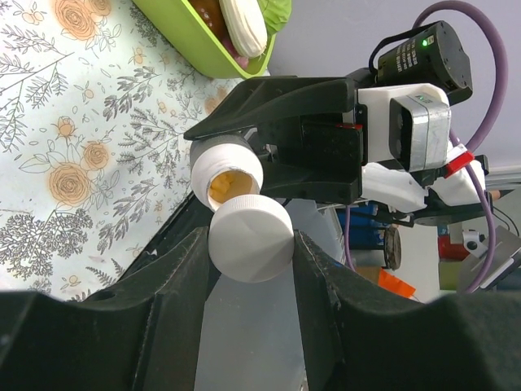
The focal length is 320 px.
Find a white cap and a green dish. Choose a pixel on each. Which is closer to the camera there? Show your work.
White cap: at (250, 236), depth ≈ 13.7 cm
Green dish: at (174, 16), depth ≈ 37.0 cm
Compare the depths: 13.7 < 37.0
Closer: white cap
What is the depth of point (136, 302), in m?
0.065
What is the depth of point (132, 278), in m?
0.088
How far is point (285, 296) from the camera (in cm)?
66.0
